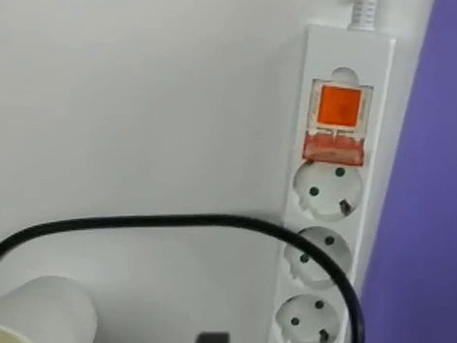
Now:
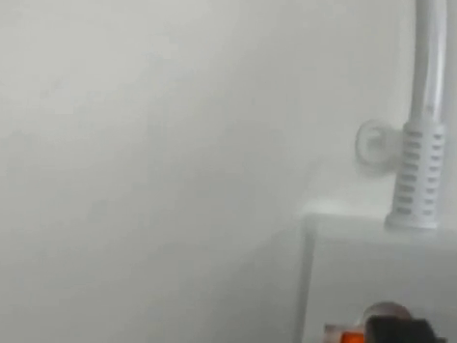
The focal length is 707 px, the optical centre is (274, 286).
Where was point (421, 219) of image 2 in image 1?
[365, 25]
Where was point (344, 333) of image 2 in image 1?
[323, 85]
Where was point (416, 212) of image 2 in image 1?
[362, 21]
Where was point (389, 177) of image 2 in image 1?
[350, 3]
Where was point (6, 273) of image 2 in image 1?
[142, 61]
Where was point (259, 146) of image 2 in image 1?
out of view
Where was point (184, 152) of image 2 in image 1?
out of view
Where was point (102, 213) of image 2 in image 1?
[195, 25]
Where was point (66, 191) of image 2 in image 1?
[175, 13]
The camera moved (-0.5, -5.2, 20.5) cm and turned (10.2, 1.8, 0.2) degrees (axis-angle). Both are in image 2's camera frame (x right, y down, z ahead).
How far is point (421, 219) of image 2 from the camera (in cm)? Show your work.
In image 1: (365, 25)
Lens distortion: small
Corrected for the turn = (365, 25) rotated by (-10.2, -1.8, -0.2) degrees = (338, 161)
Parallax in x = 338 - 421 = -83 px
Pixels from centre = 338 - 274 = 64 px
Depth = (focal length × move right - pixels from centre × move ahead) / parallax = (707 × (-0.5) - 64 × 20.5) / (-83) = (-353.5 - 1312) / (-83) = -1665.5 / (-83) = 20.1 cm
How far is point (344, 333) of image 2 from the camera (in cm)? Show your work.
In image 1: (323, 85)
Lens distortion: small
Corrected for the turn = (323, 85) rotated by (-10.2, -1.8, -0.2) degrees = (299, 216)
Parallax in y = 216 - 333 = -117 px
Pixels from centre = 216 - 286 = -70 px
Depth = (focal length × move down - pixels from centre × move ahead) / parallax = (707 × (-5.2) - (-70) × 20.5) / (-117) = (-3676.4 - (-1435)) / (-117) = -2241.4 / (-117) = 19.2 cm
